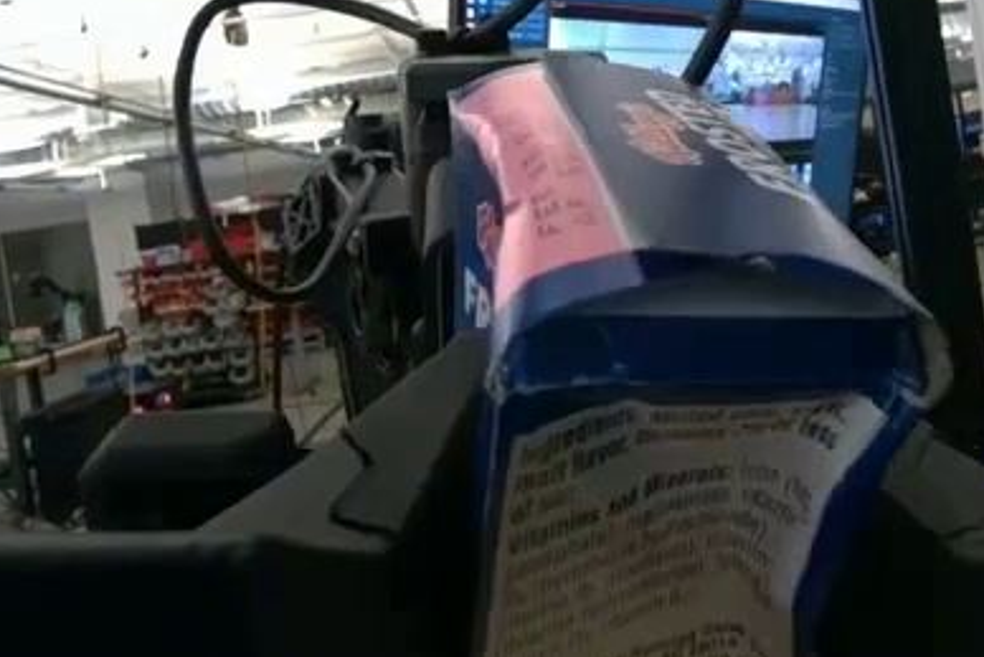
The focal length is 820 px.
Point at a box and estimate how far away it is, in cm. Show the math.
Position in the image: (716, 376)
Edges: (491, 363), (942, 357)
Size in pixels = √((942 - 491)² + (363 - 357)²) = 451 px
Physical size ≈ 3.8 cm
Depth = focal length · physical size / size in pixels = 820 · 3.8 / 451 = 6.9 cm
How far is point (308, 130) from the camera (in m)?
4.852
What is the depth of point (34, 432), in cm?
399.7
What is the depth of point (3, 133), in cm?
467.2
